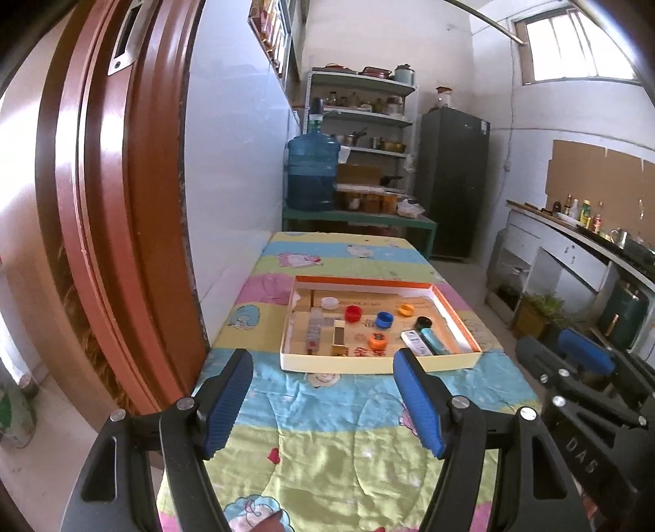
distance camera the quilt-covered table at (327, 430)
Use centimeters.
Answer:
24.7
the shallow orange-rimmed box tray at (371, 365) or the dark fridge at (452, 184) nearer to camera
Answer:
shallow orange-rimmed box tray
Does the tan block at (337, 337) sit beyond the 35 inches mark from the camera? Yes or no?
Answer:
no
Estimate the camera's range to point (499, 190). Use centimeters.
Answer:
186.7
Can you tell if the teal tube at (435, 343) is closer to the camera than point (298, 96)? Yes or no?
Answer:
yes
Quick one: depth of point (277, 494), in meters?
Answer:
0.172
